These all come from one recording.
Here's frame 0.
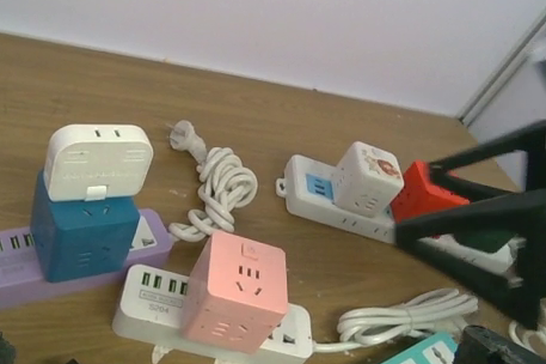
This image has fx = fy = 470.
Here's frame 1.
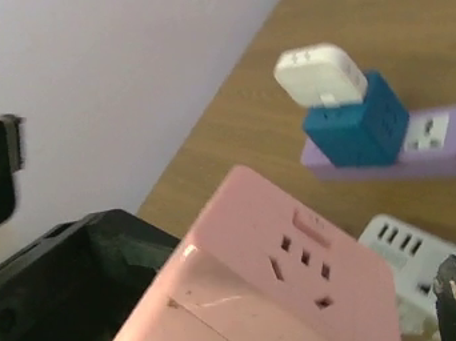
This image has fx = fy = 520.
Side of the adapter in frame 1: right.
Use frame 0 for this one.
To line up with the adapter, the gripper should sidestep left.
